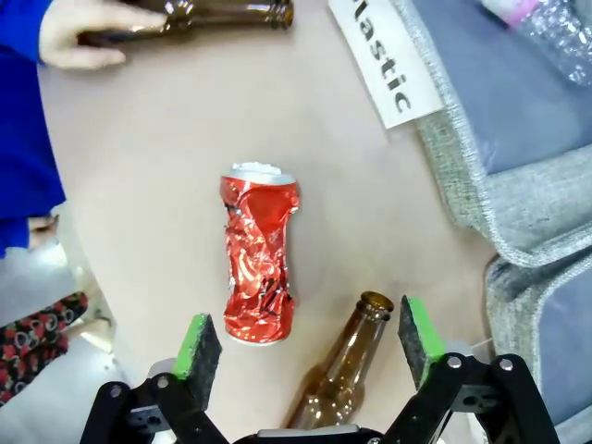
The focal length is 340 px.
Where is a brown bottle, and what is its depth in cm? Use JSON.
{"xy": [338, 383], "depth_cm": 23.2}
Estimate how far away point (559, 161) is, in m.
0.198
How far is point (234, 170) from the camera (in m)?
0.220
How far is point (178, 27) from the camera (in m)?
0.207
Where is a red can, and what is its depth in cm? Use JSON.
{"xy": [259, 267], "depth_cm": 22.6}
